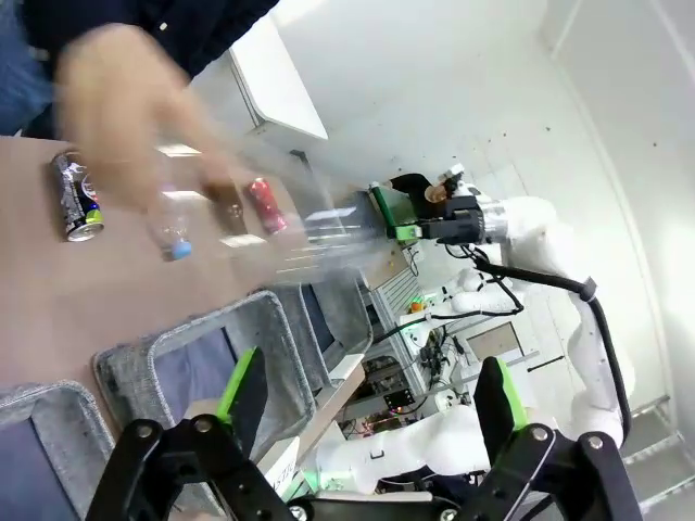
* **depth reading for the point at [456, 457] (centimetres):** 72.5
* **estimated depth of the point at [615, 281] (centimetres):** 196.0
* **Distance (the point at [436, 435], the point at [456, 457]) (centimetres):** 6.6
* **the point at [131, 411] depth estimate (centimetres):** 34.6
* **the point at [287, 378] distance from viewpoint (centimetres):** 57.3
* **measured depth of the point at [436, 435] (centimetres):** 76.3
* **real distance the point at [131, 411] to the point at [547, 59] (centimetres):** 294.1
